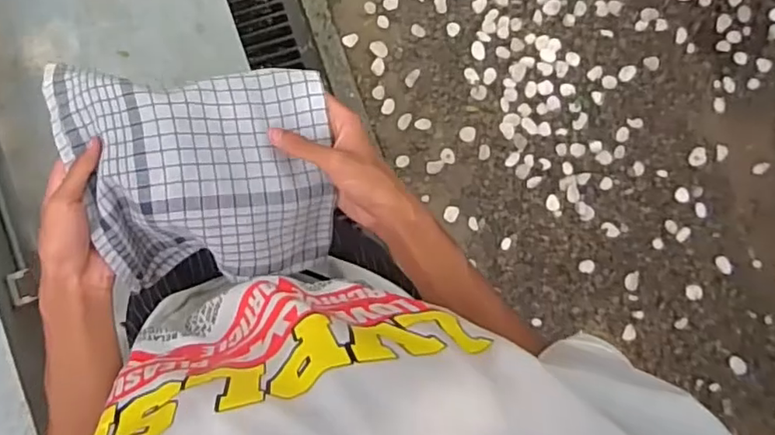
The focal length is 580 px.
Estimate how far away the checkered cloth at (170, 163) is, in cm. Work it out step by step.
Edge pixels: (52, 137), (332, 137)
Physical size ≈ 24.3 cm
Size in pixels = 332 − 52 = 280 px
Depth = focal length × physical size / size in pixels = 580 × 24.3 / 280 = 50.3 cm
